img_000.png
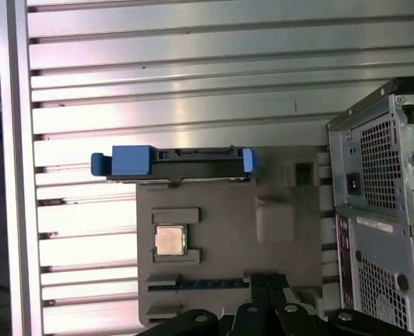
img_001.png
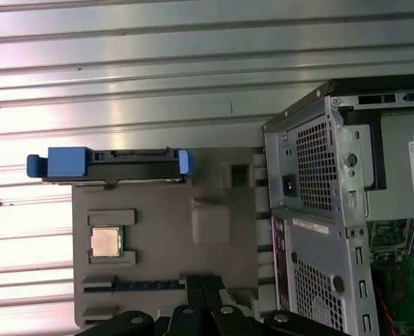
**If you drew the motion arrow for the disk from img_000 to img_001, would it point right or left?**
Left

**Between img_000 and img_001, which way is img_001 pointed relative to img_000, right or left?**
Right

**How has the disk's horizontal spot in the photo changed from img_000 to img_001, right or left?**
Left

